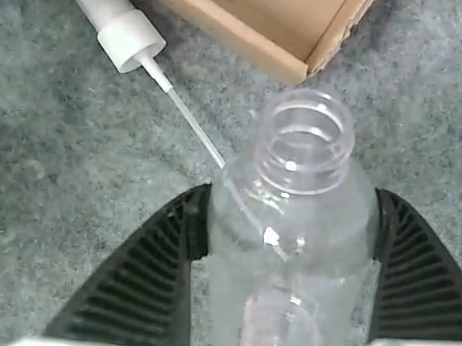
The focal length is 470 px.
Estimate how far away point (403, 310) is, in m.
0.090
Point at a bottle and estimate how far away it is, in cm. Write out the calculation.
Pixel: (319, 242)
Edge pixels: (209, 233), (375, 233)
Size in the image = 375 - 209 = 166 px
Real size: about 4.5 cm
Distance from the camera = focal length * real size / size in the image = 470 * 4.5 / 166 = 12.7 cm
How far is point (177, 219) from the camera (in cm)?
11.4
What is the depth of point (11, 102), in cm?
20.5
